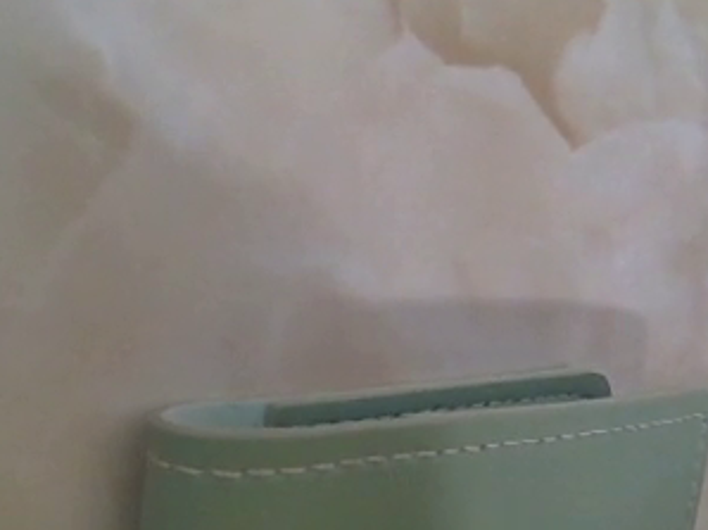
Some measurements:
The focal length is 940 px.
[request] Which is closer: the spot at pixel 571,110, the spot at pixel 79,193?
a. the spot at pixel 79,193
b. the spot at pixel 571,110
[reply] a
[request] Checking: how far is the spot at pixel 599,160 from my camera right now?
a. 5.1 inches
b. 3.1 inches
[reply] a
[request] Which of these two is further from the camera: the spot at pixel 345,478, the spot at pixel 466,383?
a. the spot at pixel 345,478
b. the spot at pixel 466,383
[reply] b
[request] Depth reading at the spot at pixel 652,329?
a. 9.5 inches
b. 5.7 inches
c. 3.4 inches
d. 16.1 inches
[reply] b
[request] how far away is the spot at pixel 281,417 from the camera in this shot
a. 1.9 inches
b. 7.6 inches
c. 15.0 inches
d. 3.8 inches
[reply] d
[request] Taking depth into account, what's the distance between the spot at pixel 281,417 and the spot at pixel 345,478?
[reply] 0.5 inches
